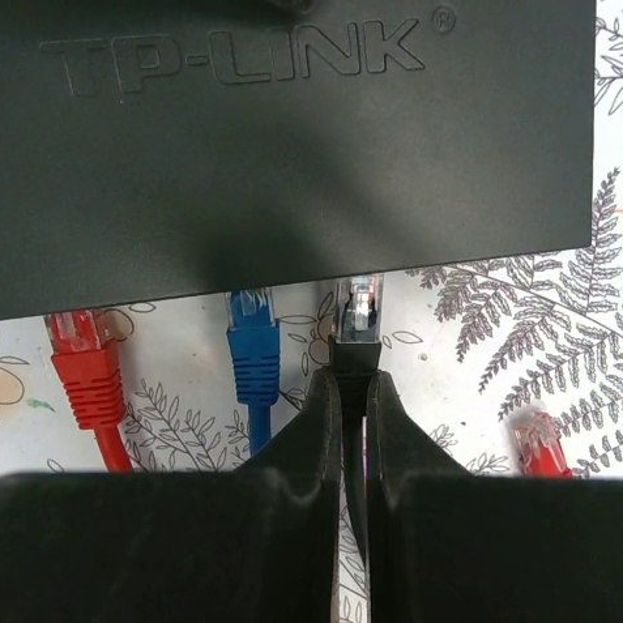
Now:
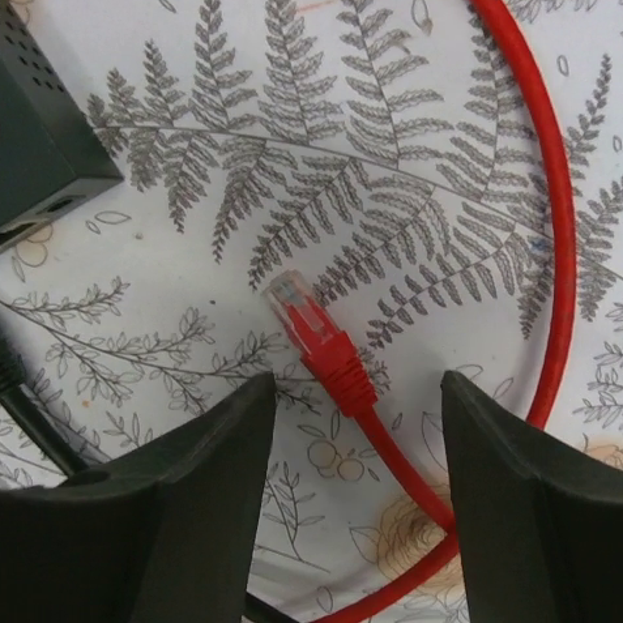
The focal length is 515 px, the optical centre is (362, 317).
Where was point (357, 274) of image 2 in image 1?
[582, 422]
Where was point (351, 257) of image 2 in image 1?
[584, 408]
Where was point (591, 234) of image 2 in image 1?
out of view
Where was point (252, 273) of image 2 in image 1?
[504, 406]
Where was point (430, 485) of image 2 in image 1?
hidden
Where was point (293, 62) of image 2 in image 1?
[598, 249]
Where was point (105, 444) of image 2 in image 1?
hidden
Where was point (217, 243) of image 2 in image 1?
[486, 376]
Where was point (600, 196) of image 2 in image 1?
out of view
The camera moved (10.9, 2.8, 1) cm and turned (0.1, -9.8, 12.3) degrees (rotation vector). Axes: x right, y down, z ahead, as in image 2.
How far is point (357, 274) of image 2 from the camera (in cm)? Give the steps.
Same point in image 1: (582, 422)
Lens distortion: small
Without the rotation = (582, 422) rotated by (-0.1, 9.8, -12.3) degrees = (715, 369)
Parallax in x = 715 - 357 = 358 px
Pixels from centre = 715 - 362 = 353 px
Depth = (focal length * move right - pixels from centre * move ahead) / parallax = (515 * 10.9 - 353 * 1) / 358 = (5613.5 - 353) / 358 = 5260.5 / 358 = 14.7 cm
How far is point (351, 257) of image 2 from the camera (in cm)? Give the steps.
Same point in image 1: (584, 408)
Lens distortion: small
Without the rotation = (584, 408) rotated by (-0.1, 9.8, -12.3) degrees = (714, 354)
Parallax in x = 714 - 351 = 363 px
Pixels from centre = 714 - 362 = 352 px
Depth = (focal length * move right - pixels from centre * move ahead) / parallax = (515 * 10.9 - 352 * 1) / 363 = (5613.5 - 352) / 363 = 5261.5 / 363 = 14.5 cm
